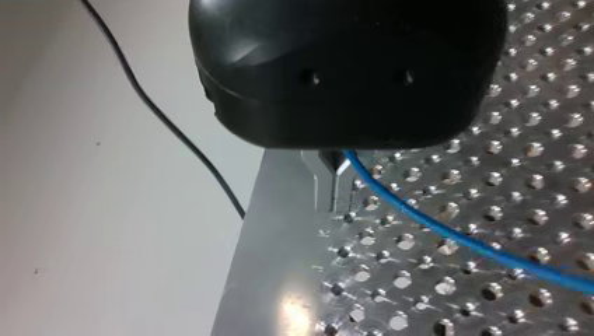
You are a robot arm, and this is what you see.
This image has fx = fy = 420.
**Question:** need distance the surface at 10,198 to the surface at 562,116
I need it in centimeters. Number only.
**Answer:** 141.3

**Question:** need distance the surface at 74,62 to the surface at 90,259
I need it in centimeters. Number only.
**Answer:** 76.8

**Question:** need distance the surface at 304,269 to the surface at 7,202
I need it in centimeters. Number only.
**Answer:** 131.9

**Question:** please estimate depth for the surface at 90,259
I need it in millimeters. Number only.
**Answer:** 1067

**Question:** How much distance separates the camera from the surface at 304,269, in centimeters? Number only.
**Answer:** 22.6

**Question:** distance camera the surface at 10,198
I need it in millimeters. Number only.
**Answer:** 1239

